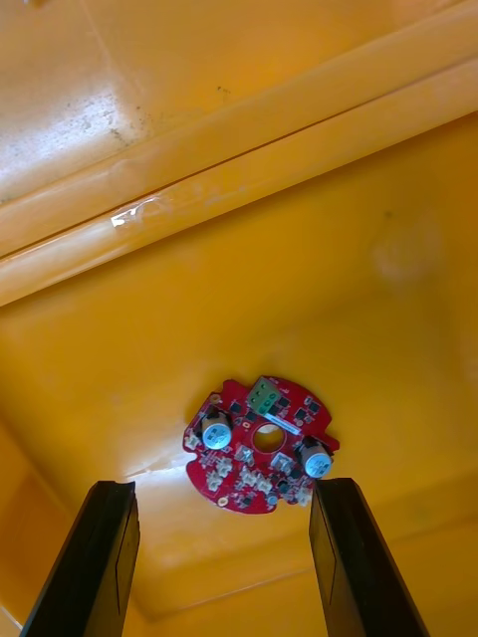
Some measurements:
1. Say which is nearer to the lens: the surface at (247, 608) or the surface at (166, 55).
surface at (166, 55)
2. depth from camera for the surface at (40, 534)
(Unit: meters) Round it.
0.24
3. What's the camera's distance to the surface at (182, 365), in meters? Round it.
0.22
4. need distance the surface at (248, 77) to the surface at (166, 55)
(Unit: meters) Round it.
0.04
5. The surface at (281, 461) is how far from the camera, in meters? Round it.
0.24
